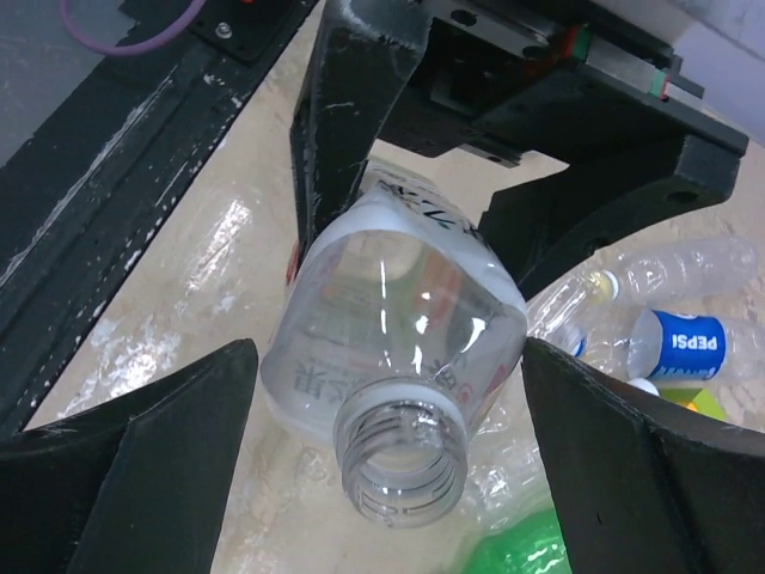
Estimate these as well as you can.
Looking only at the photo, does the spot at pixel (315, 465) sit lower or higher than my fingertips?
Lower.

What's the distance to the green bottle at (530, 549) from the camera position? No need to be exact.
13 inches.

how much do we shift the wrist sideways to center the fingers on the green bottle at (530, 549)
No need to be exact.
4 inches right.

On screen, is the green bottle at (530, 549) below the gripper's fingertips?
Yes.

